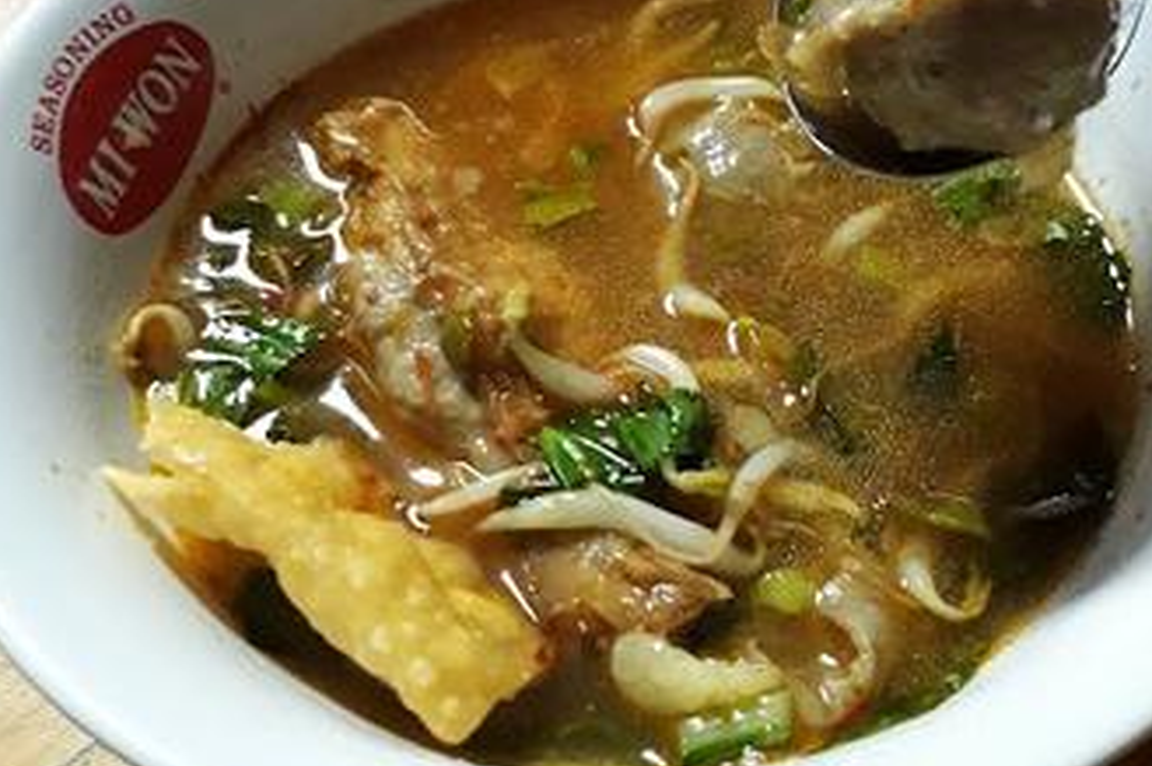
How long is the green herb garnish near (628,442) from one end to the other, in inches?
Probably 0.9 in.

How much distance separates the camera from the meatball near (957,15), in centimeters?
Its depth is about 30.3 cm.

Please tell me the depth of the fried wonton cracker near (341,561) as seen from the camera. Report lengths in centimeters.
Its depth is about 28.3 cm.

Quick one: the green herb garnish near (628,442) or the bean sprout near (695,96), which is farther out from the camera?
That's the bean sprout.

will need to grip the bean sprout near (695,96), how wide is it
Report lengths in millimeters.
Just about 4 mm.

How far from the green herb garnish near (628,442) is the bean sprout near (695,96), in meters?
~0.068 m

